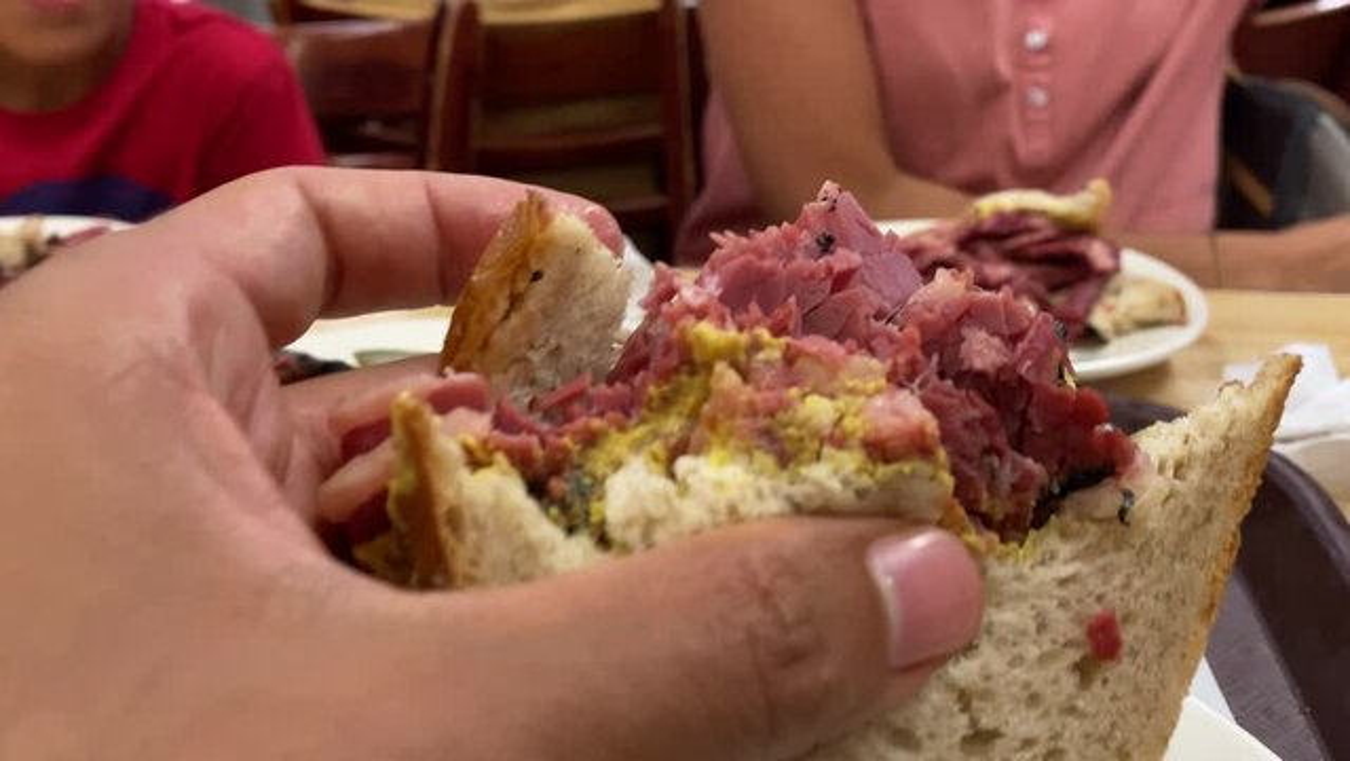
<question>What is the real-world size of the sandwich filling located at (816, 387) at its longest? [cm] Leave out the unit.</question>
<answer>9.0</answer>
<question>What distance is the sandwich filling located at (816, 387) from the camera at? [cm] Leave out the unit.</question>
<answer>28.4</answer>
